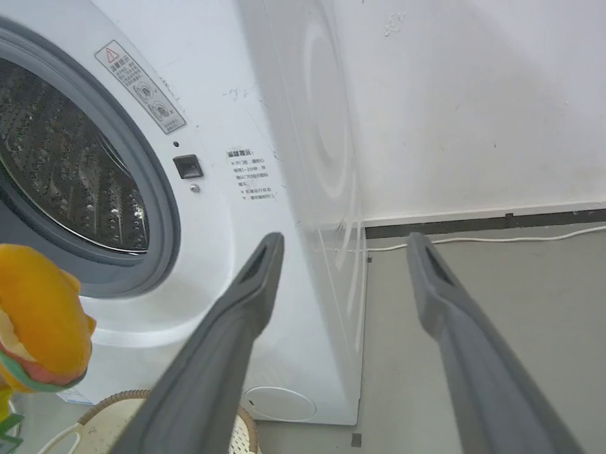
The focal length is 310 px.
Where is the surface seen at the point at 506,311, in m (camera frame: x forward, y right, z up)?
(0.607, 0.432, -0.181)

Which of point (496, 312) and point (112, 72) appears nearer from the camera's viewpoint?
point (112, 72)

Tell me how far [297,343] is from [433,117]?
23.32 inches

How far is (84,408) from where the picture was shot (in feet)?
2.241

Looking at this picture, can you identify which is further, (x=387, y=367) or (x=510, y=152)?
(x=510, y=152)

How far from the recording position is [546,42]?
0.557 metres

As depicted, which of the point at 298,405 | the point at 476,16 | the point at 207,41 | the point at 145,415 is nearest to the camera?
the point at 145,415

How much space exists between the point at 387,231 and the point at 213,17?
760mm

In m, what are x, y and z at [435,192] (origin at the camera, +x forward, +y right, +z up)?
(0.787, 0.353, 0.093)

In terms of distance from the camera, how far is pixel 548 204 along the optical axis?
0.731m

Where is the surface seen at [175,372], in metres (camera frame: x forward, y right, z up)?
(0.066, -0.026, -0.030)

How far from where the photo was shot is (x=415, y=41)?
2.016ft

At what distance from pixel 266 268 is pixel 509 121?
2.573ft

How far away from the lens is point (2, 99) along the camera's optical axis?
0.433 metres

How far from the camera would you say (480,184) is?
747mm

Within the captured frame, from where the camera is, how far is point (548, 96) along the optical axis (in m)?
0.607

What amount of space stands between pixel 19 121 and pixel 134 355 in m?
0.372

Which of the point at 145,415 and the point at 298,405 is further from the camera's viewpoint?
the point at 298,405

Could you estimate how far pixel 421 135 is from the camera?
715mm

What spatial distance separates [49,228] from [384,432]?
62.4 centimetres

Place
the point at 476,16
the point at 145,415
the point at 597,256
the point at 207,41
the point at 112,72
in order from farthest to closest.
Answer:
1. the point at 597,256
2. the point at 476,16
3. the point at 112,72
4. the point at 207,41
5. the point at 145,415

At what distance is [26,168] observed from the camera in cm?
50.1

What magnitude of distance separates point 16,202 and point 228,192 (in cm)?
41.2
